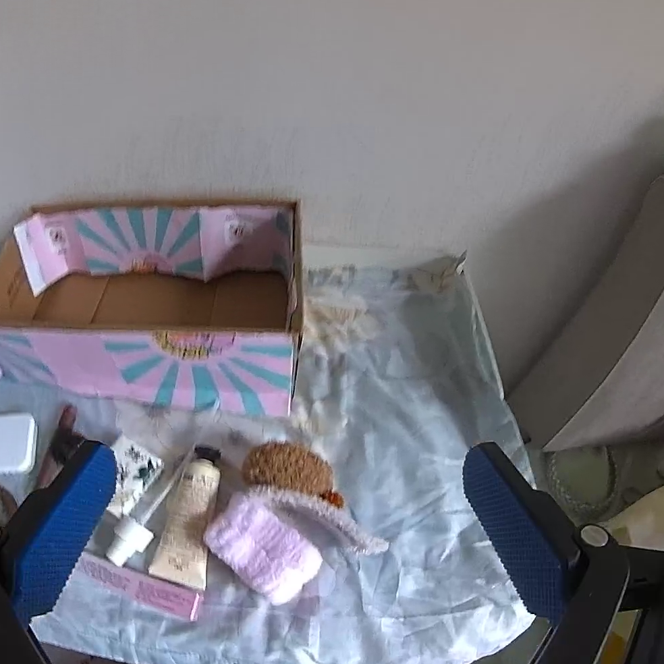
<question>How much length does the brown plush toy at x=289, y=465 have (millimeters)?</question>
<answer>63 millimeters end to end.</answer>
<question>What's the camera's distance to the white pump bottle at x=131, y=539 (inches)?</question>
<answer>Approximately 9.9 inches.</answer>
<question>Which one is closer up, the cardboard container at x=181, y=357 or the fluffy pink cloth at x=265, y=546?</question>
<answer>The fluffy pink cloth is closer to the camera.</answer>
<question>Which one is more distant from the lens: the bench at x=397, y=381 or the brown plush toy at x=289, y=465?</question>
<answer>It's the bench.</answer>
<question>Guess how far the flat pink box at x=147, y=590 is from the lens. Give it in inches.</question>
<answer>Roughly 9.2 inches.</answer>
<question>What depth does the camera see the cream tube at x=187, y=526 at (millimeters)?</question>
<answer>It's about 264 millimeters away.</answer>
